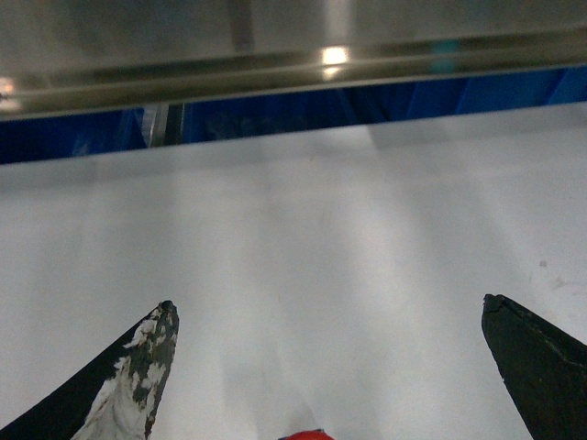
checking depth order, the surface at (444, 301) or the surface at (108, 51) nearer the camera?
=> surface at (108, 51)
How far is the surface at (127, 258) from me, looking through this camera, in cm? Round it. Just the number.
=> 28
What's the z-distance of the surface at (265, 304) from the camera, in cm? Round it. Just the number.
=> 26
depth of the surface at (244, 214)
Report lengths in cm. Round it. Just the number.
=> 30
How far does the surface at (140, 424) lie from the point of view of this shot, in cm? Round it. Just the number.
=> 8
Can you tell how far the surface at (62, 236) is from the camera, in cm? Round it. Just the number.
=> 29
